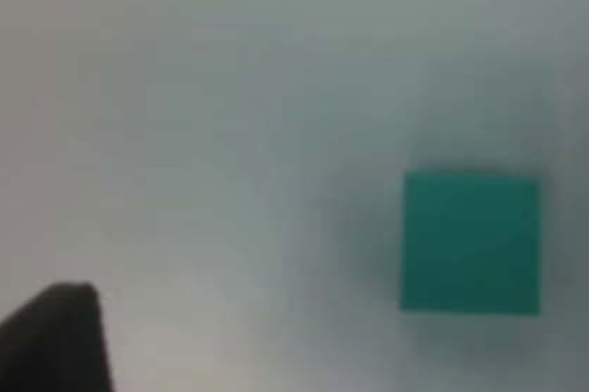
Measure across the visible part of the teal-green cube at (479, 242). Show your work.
Physical size ≈ 3.8 cm
Endpoints: (404, 240), (538, 244)
Size in pixels = √((538 − 404)² + (244 − 240)²) = 134 px
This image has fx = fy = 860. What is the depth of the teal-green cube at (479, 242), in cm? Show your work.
Distance = focal length × physical size / size in pixels = 860 × 3.8 / 134 = 24.4 cm
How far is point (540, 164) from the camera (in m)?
0.275
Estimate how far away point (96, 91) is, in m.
0.279
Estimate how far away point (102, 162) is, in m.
0.274
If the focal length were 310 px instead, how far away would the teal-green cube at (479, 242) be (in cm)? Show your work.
Distance = focal length × physical size / size in pixels = 310 × 3.8 / 134 = 8.8 cm
